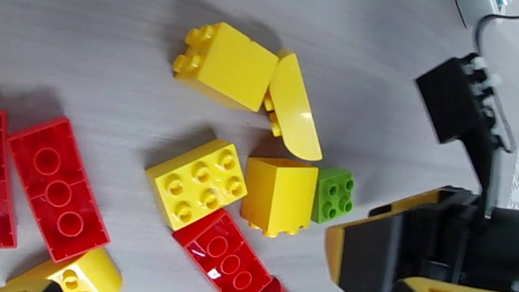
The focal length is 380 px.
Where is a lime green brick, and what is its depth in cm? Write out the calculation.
Pixel: (334, 186)
Opposite edges: (331, 219), (339, 169)
Size in pixels = √((339 − 331)² + (219 − 169)²) = 51 px
Actual size ≈ 3.6 cm
Distance from the camera = focal length × actual size ÷ size in pixels = 380 × 3.6 ÷ 51 = 26.8 cm
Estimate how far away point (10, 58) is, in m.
0.16
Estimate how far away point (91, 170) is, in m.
0.19
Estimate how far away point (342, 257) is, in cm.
19.5
